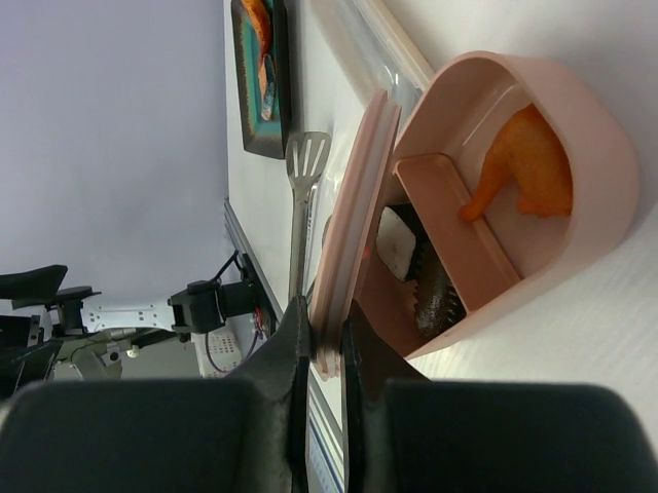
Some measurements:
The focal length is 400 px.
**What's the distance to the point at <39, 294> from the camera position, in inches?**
18.1

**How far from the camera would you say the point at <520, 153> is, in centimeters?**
16.9

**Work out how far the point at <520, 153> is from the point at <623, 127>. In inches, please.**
1.5

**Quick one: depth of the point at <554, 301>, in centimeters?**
19.2

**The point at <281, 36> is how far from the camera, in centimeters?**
42.5

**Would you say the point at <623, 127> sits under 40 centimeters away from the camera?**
yes

